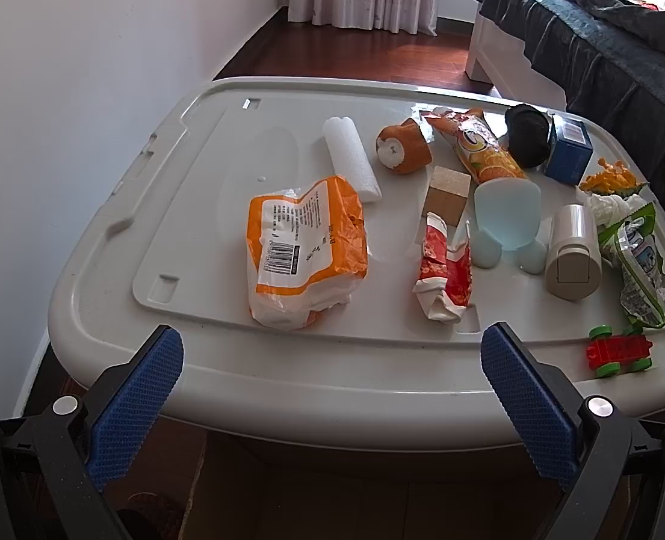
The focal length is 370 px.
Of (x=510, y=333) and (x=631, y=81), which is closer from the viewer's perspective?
(x=510, y=333)

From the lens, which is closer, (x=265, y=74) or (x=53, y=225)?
(x=53, y=225)

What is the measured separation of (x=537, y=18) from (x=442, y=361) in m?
0.86

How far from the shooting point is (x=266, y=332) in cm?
24.4

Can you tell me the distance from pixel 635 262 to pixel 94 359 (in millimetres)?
407

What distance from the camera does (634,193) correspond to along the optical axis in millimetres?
301

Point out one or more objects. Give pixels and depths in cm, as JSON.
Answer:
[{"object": "tabletop", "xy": [391, 379], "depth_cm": 22.6}, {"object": "orange wrapper", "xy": [304, 252], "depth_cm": 24.5}]

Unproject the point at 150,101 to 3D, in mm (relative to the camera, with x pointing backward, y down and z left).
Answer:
(-719, -379, 427)

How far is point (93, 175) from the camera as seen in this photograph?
1.895ft

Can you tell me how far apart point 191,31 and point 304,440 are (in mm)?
1044

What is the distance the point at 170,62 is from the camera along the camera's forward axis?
760 mm

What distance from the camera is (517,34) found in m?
0.74

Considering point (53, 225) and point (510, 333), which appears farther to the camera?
point (53, 225)

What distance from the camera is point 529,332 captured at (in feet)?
0.81

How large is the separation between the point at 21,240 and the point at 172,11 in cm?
66.4

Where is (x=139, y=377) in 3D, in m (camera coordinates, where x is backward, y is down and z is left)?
(-0.083, 0.028, 0.048)

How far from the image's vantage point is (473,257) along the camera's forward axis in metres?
0.29

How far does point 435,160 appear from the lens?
1.214ft
